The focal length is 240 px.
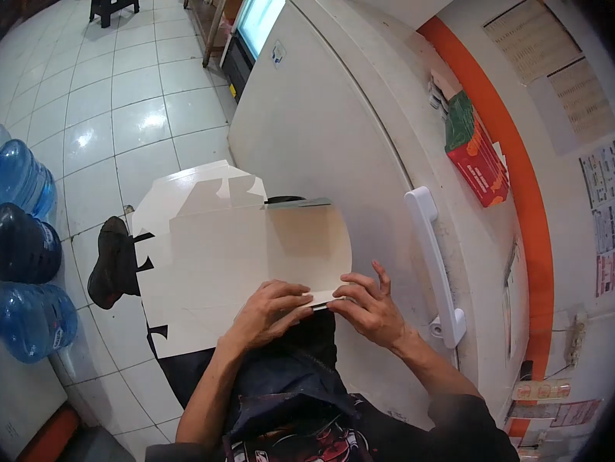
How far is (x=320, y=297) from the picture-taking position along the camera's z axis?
392 mm

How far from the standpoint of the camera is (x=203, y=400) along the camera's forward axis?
263 millimetres

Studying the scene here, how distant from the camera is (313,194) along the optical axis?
0.58 meters

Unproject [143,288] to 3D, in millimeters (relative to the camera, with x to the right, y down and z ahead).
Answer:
(-306, 109, 354)

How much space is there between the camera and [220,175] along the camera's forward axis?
39.4 centimetres

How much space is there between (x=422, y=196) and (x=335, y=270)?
20.6 centimetres

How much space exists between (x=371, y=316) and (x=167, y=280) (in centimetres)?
35.1

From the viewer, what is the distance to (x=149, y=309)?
1.148ft

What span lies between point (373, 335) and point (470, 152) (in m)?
0.35

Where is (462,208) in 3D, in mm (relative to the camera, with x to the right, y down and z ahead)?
(275, -40, 352)

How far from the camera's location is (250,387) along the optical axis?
1.051 feet

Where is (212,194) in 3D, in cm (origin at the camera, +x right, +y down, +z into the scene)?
(-16.6, -6.4, 38.9)

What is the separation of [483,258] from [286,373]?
1.392 ft

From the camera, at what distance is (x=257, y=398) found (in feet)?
0.81

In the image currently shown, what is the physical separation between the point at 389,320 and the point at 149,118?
124.8 cm

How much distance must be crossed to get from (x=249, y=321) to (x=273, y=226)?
0.17 metres

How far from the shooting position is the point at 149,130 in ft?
2.83

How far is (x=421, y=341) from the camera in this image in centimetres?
33.1
